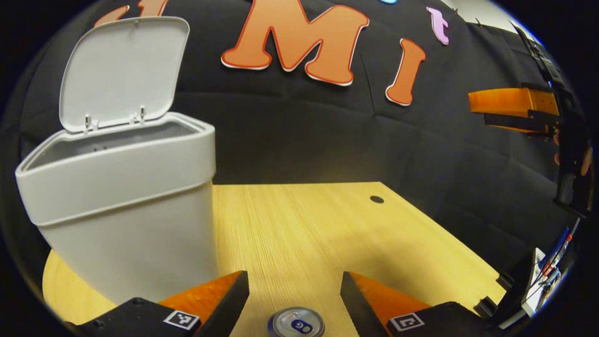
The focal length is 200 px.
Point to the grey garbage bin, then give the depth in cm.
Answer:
(126, 202), 11.9 cm

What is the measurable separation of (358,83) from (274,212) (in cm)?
52.1

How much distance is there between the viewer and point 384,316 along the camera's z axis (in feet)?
0.219

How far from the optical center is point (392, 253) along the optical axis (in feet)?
1.402

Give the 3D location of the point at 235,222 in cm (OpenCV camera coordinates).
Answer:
(-16.7, 15.7, 48.3)

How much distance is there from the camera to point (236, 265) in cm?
34.7

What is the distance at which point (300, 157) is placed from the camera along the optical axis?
0.679m

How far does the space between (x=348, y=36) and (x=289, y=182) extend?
1.958ft

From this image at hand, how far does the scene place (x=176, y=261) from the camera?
7.13 inches

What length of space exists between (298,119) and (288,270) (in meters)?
0.466

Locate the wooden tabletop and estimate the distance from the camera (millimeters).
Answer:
(320, 227), 514 millimeters

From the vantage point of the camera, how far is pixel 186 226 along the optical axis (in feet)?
0.586

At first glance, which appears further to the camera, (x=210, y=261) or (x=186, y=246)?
(x=210, y=261)

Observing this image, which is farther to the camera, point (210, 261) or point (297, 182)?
point (297, 182)

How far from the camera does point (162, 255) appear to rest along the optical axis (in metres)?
0.165

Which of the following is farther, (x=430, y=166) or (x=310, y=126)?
(x=430, y=166)

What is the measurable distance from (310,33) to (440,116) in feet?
2.352

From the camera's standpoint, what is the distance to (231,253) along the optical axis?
0.374 m

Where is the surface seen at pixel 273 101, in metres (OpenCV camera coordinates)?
(-0.072, -0.214, 0.527)
